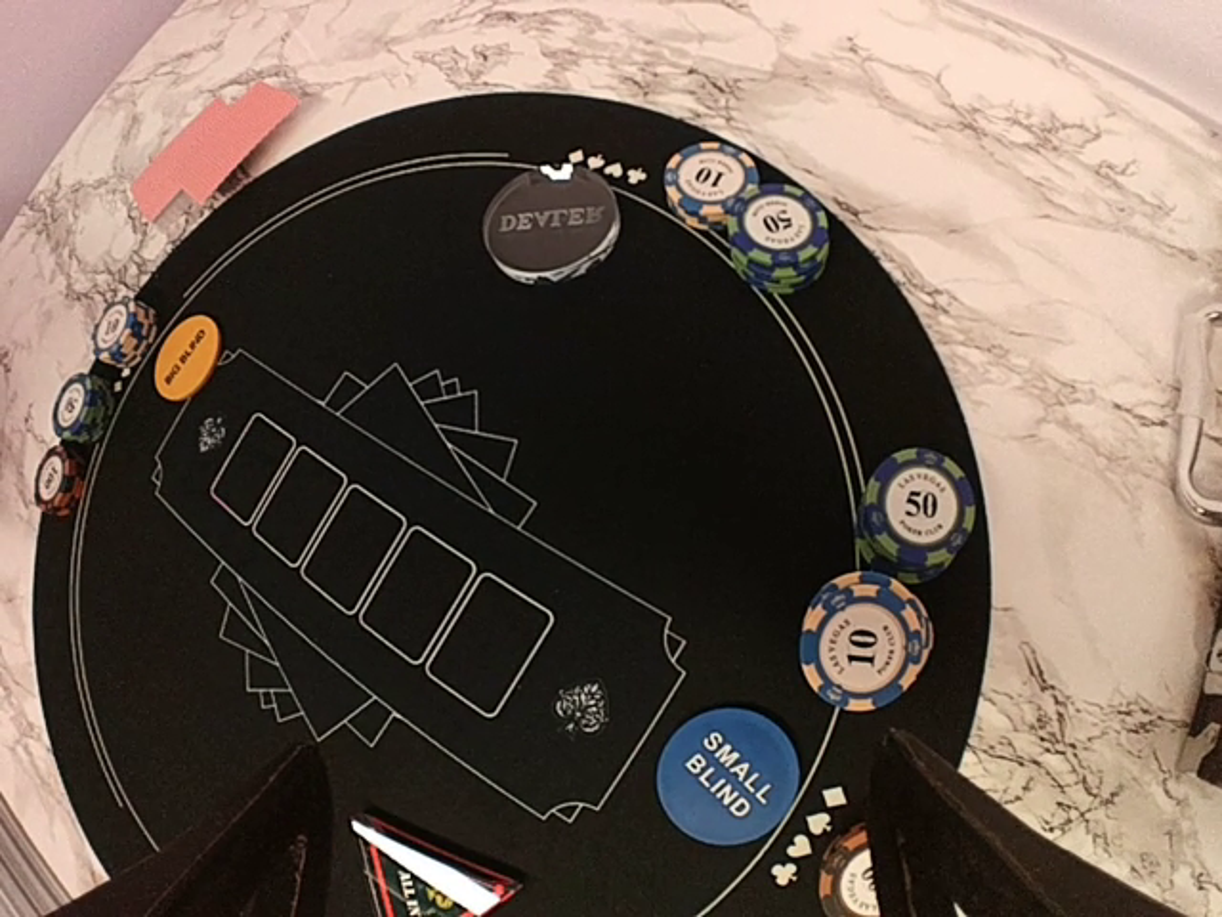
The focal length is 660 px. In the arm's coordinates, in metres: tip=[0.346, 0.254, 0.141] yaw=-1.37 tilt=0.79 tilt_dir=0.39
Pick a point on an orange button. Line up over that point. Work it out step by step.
Orange button: at (188, 354)
Spot straight below the gripper: (668, 720)
Gap right in the image ≈ -0.242 m
Gap up in the image ≈ 0.168 m
Image right, in the arm's axes = (cos(yaw), sin(yaw)) = (cos(-1.37), sin(-1.37)) = (0.199, -0.980)
Image up, in the arm's axes = (-sin(yaw), cos(yaw)) = (0.980, 0.199)
Move = gap right × image right + gap up × image up = -0.242 × (0.199, -0.980) + 0.168 × (0.980, 0.199) = (0.116, 0.271) m
Target = tip + move = (0.346, 0.254) + (0.116, 0.271) = (0.462, 0.525) m
Length of the move = √(0.116² + 0.271²) = 0.295 m
Lined up before the move (within 0.02 m)? 0.295 ≥ 0.02, so no
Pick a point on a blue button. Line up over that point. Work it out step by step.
Blue button: at (728, 765)
Spot straight below the gripper: (668, 720)
Gap right in the image ≈ 0.020 m
Gap up in the image ≈ -0.016 m
Image right, in the arm's axes = (cos(yaw), sin(yaw)) = (cos(-1.37), sin(-1.37)) = (0.199, -0.980)
Image up, in the arm's axes = (-sin(yaw), cos(yaw)) = (0.980, 0.199)
Move = gap right × image right + gap up × image up = 0.020 × (0.199, -0.980) + (-0.016) × (0.980, 0.199) = (-0.012, -0.023) m
Target = tip + move = (0.346, 0.254) + (-0.012, -0.023) = (0.334, 0.231) m
Length of the move = √((-0.012)² + (-0.023)²) = 0.026 m
Lined up before the move (within 0.02 m)? 0.026 ≥ 0.02, so no
